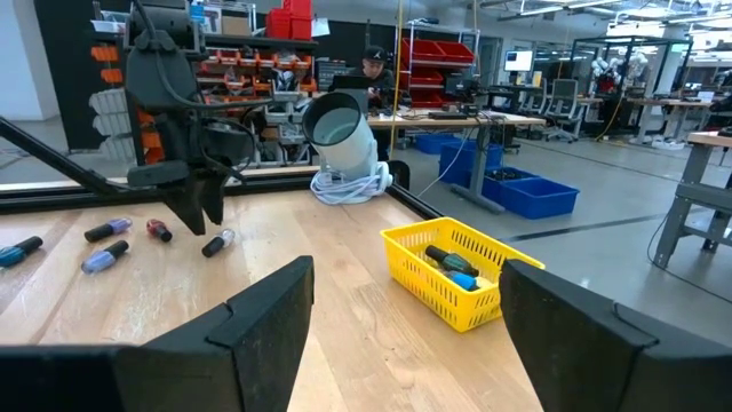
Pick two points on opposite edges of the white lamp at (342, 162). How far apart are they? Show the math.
Actual size: about 20.0 cm
Edges: (315, 100), (360, 201)
Size in pixels = sqrt((360 - 315)^2 + (201 - 100)^2) = 111 px
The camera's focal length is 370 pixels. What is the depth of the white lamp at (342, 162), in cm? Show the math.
Depth = focal length * actual size / size in pixels = 370 * 20.0 / 111 = 66.7 cm
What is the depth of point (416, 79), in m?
4.439
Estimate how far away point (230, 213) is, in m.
0.623
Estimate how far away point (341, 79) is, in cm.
218.8
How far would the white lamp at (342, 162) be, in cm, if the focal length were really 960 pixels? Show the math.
Depth = focal length * actual size / size in pixels = 960 * 20.0 / 111 = 173.0 cm
